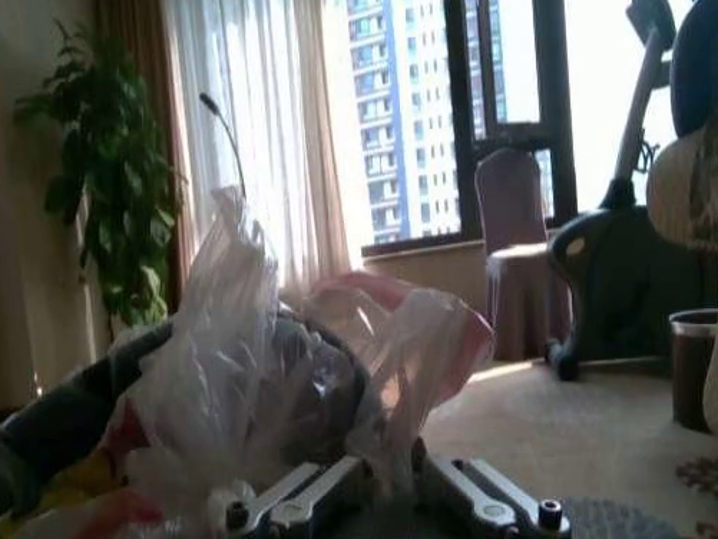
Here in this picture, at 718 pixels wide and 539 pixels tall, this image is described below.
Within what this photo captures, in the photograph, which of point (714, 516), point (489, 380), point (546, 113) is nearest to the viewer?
point (714, 516)

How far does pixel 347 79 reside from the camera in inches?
129.54

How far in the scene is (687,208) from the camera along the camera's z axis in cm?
110.5

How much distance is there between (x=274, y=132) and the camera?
3271mm

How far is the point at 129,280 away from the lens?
2674mm

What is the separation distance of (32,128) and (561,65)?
3267 mm

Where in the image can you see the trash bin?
[250,360]

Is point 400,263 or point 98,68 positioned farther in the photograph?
point 400,263

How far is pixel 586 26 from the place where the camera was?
2997 mm

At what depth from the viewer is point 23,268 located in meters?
2.632

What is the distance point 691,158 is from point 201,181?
300.6 centimetres

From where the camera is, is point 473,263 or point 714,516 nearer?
point 714,516

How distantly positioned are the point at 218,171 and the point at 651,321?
2737 millimetres

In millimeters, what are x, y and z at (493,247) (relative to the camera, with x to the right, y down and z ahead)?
(834, -100, 2909)

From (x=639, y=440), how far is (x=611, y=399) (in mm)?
359

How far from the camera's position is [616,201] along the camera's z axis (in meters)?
2.083

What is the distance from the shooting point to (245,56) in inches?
130.38

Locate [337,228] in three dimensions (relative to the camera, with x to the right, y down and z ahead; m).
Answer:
(-0.147, -0.202, 3.155)

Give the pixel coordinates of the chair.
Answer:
[520,245]
